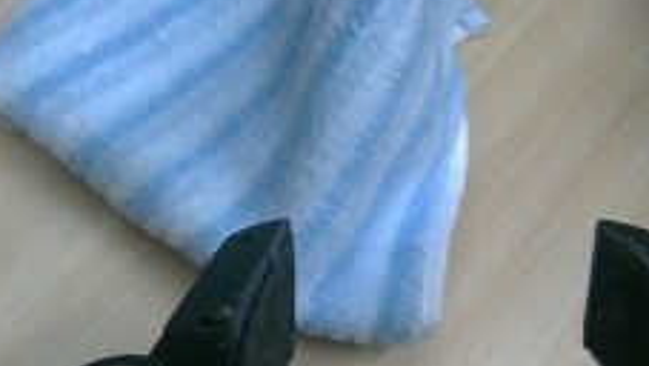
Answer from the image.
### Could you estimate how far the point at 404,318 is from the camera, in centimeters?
Approximately 16.2 centimeters

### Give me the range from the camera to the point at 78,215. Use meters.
Approximately 0.178 meters

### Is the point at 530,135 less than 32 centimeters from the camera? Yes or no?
Yes

